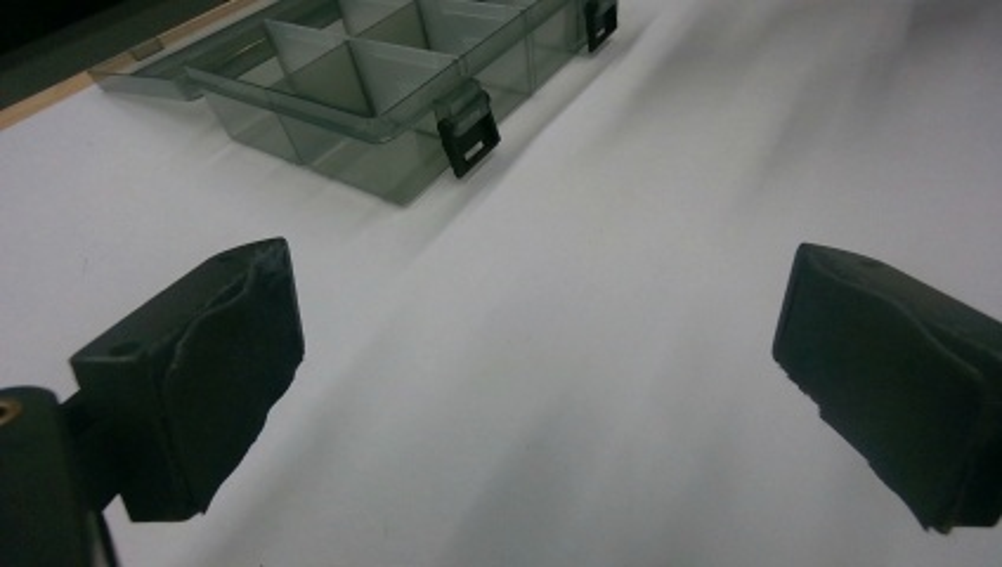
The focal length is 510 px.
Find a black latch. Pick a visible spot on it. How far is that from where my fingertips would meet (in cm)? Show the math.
Where the fingertips would meet: pixel (547, 313), depth ~ 11.2 cm
Black latch: pixel (469, 126), depth ~ 20.3 cm
Forward = object depth - fingertip depth = 20.3 - 11.2 = 9.1 cm
Right of the fingertips ~ -2.2 cm
Down from the fingertips ~ -6.9 cm
Total distance = sqrt(forward**2 + right**2 + down**2) = sqrt(9.1**2 + (-2.2)**2 + (-6.9)**2) = 11.6 cm
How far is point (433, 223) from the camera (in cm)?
20.0
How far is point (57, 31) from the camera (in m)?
1.33
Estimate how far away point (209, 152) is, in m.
0.26
